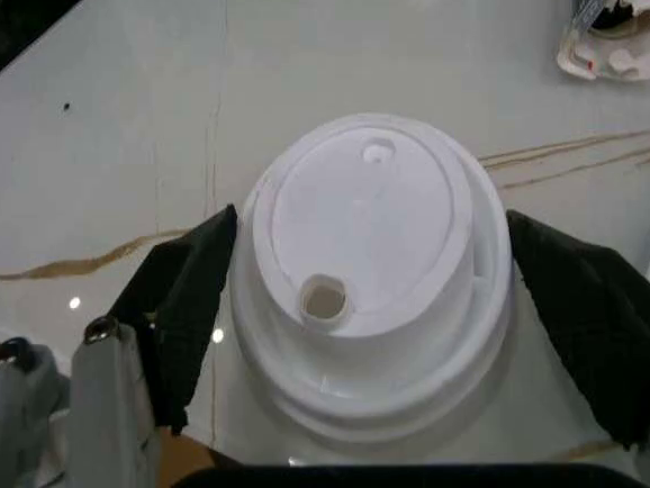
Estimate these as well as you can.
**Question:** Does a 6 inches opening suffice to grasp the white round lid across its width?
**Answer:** yes

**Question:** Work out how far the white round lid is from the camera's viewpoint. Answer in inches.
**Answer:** roughly 5 inches

